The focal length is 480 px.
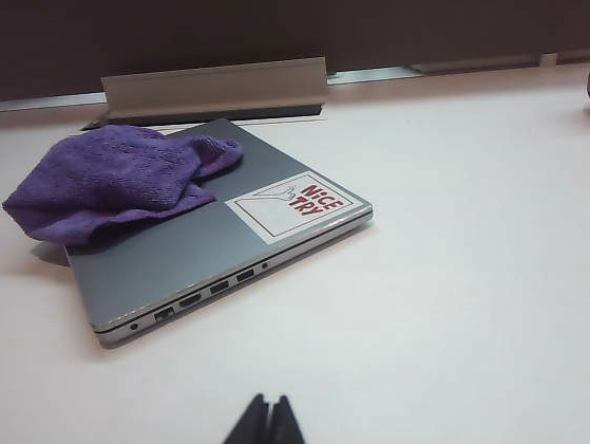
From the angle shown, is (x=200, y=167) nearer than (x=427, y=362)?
No

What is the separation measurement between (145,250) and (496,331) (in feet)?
0.874

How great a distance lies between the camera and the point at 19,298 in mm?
394

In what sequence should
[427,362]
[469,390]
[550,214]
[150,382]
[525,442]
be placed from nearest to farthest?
[525,442], [469,390], [427,362], [150,382], [550,214]

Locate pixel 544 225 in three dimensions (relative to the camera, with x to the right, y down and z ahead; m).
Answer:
(0.196, 0.003, 0.370)

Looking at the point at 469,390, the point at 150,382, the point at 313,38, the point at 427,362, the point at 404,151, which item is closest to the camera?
the point at 469,390

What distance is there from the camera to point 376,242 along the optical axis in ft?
1.260

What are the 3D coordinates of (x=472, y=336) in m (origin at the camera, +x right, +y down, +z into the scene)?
(0.107, 0.069, 0.286)

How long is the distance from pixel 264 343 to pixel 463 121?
1.338 feet

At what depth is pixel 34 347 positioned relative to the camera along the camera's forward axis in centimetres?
34.1

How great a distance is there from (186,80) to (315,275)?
53.2cm

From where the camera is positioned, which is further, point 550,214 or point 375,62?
point 375,62

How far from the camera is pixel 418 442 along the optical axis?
0.768ft

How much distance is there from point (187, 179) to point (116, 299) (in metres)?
0.155

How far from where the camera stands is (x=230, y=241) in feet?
1.254

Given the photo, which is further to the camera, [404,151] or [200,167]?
[404,151]

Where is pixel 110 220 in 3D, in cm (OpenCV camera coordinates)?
(-15.2, -0.1, 40.5)

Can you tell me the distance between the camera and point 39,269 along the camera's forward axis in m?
0.428

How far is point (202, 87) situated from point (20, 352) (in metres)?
0.539

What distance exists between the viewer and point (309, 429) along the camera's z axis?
25.0 centimetres

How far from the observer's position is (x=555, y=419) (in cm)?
23.2

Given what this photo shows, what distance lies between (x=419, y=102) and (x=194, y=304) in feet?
1.502

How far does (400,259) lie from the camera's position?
361 mm
